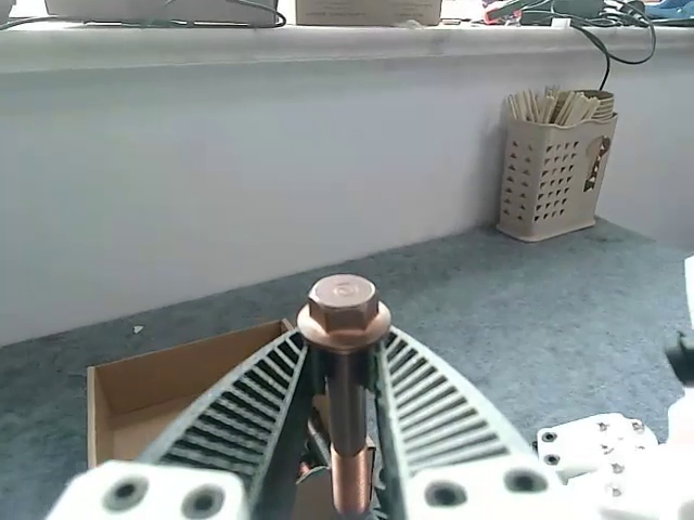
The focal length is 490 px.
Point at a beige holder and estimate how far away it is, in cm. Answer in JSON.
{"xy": [555, 163], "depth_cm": 64.3}
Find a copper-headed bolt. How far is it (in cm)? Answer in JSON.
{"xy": [343, 320], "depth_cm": 11.4}
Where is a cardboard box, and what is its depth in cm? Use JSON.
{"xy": [319, 16], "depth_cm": 51.4}
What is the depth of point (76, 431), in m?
0.361
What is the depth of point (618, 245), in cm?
67.5
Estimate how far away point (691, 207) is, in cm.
100.4
